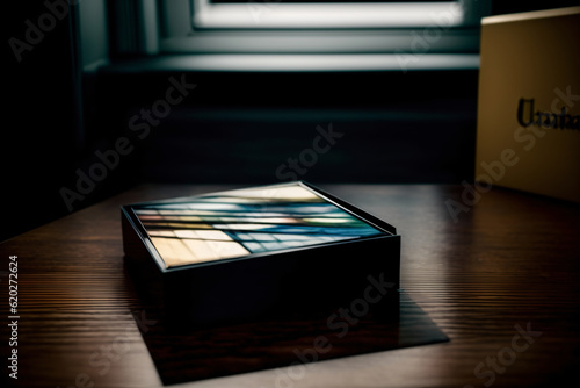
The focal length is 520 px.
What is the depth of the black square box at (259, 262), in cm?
39.9
